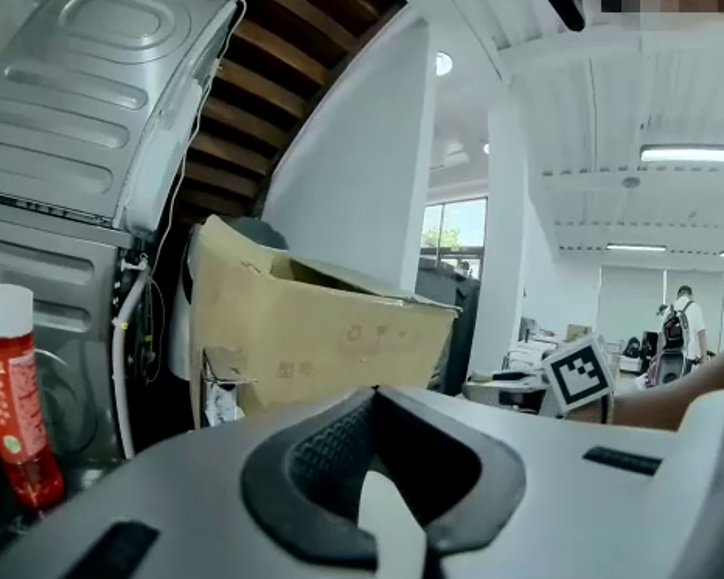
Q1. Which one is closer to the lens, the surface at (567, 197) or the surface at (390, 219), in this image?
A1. surface at (390, 219)

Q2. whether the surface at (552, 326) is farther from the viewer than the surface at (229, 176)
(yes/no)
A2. yes

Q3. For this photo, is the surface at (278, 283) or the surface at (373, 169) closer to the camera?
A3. surface at (278, 283)

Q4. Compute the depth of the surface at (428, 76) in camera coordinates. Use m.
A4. 0.860

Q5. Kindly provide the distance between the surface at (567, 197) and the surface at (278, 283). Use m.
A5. 4.358

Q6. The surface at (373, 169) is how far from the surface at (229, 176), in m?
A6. 1.439

